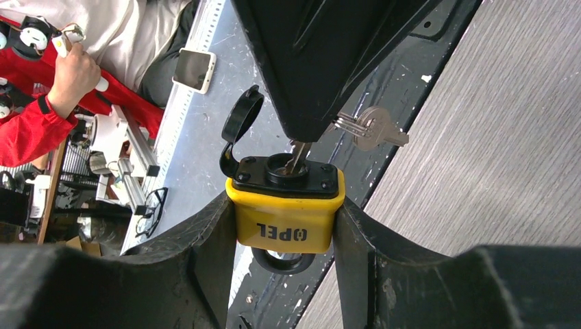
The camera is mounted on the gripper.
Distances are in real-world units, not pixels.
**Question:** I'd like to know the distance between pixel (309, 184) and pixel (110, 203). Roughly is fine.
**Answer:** 138 in

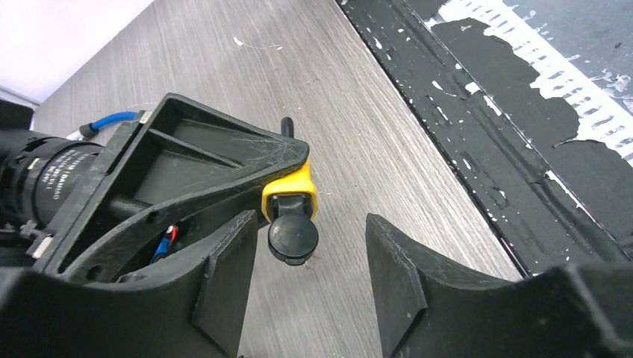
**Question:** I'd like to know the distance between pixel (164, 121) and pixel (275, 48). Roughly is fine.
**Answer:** 13 in

